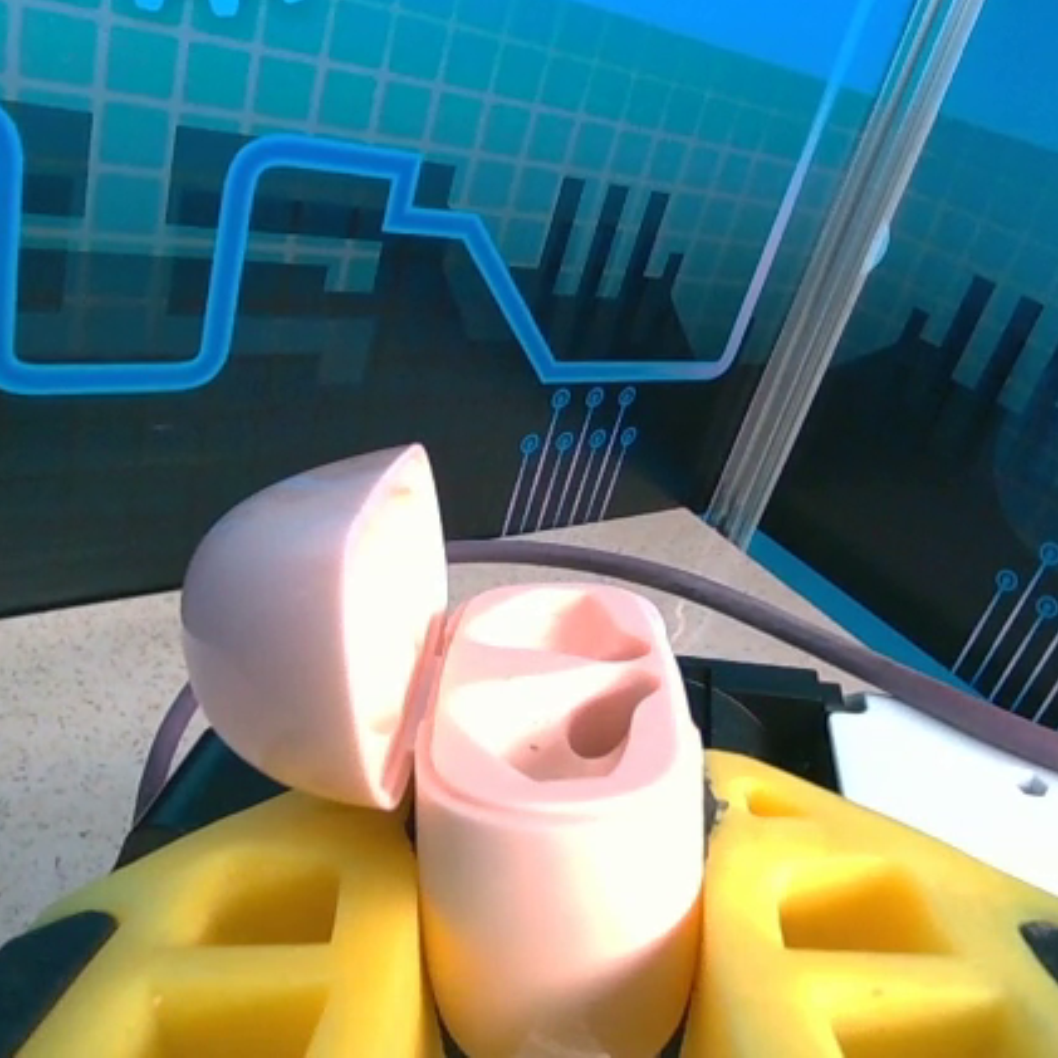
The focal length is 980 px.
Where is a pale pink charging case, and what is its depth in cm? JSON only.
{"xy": [559, 785], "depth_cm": 6.3}
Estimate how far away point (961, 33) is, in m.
0.79
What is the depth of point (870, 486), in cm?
88.5
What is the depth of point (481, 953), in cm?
6.3
